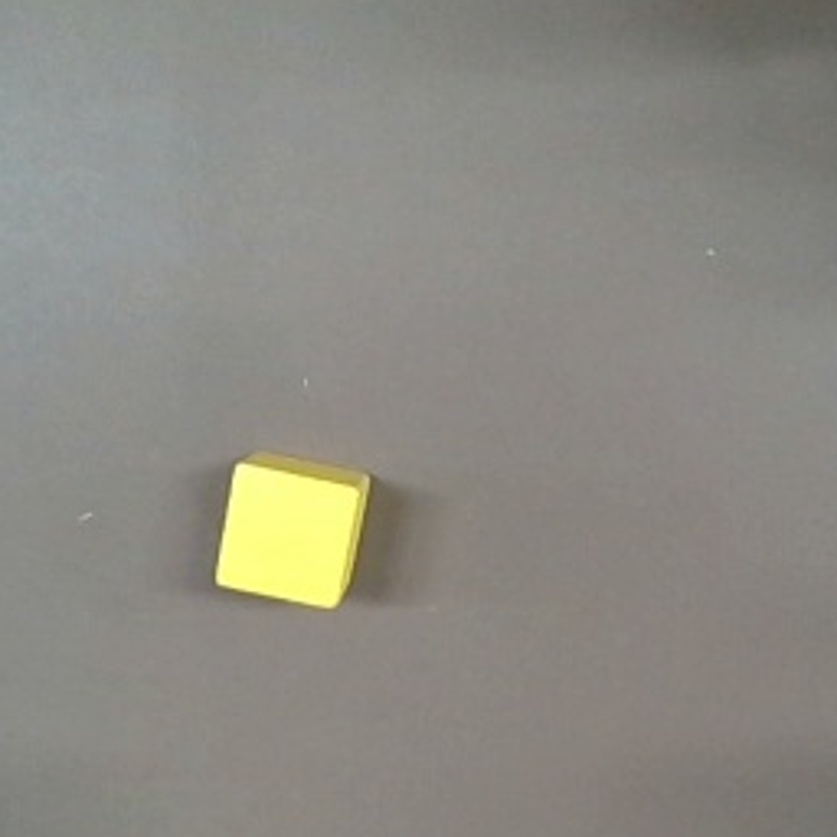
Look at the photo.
The estimated width of the block at (x=289, y=528) is 53mm.
